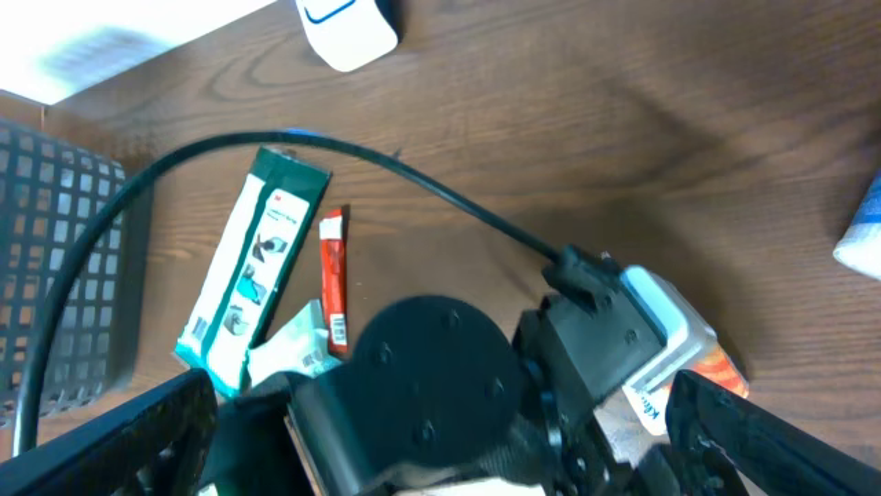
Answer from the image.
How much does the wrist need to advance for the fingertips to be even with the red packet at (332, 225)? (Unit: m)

0.387

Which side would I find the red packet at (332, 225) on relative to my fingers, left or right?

left

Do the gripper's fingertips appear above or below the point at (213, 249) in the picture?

below

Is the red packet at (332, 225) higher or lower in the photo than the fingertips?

higher

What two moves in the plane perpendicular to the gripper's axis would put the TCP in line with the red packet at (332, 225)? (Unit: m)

left 0.118 / down 0.114

